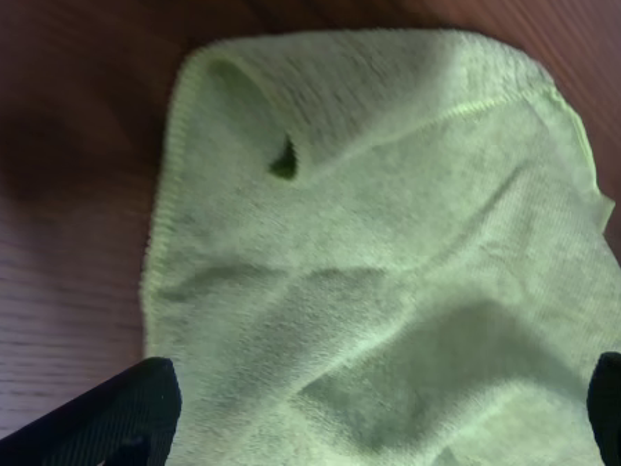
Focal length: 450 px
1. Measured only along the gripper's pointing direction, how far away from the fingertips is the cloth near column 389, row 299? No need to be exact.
10 centimetres.
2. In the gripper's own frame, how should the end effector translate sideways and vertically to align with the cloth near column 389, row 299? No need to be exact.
1 centimetre to the right, then 5 centimetres down.
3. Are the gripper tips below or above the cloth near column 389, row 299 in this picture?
The gripper tips appear below the cloth near column 389, row 299 in the picture.
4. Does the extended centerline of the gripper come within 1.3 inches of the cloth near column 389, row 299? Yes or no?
No.
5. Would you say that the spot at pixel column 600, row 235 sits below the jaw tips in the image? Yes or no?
No.
